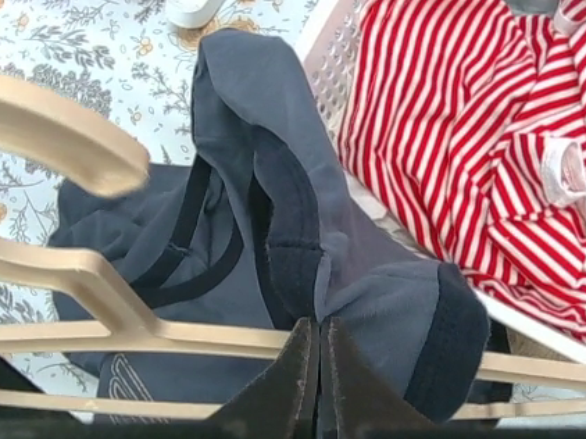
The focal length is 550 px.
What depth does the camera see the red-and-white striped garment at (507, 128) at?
33.6 centimeters
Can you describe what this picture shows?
A dark gray-blue fabric item is held by a gripper among pale wooden bars, with red-and-white striped cloth and a floral-patterned surface around it.
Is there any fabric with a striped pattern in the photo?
Yes, there is.
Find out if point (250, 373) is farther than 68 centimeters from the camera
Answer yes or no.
no
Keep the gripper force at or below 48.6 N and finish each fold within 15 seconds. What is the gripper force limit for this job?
48.6 N
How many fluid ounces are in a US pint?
16 US fluid ounces
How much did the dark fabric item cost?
The photo can't tell me that.
